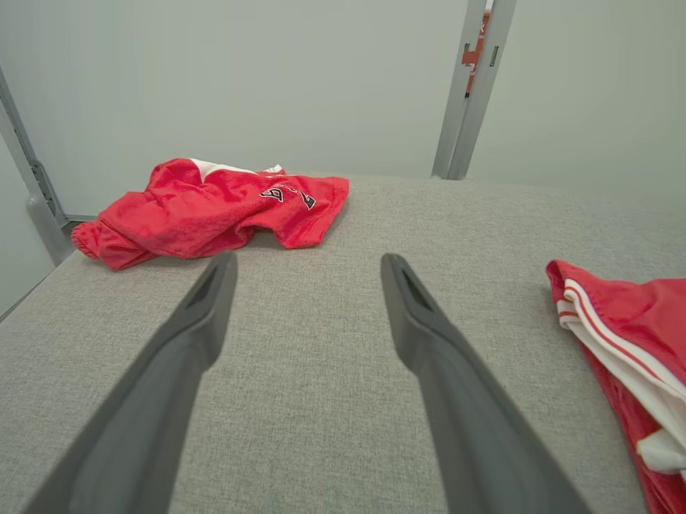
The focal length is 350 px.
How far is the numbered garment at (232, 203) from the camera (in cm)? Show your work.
Actual size ≈ 24.1 cm
Edges: (97, 220), (348, 190)
Apparent size = √((348 − 97)² + (220 − 190)²) = 253 px
Depth = focal length × actual size ÷ apparent size = 350 × 24.1 ÷ 253 = 33.3 cm
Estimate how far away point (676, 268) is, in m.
0.29
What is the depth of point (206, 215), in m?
0.30
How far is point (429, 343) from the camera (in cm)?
7.6
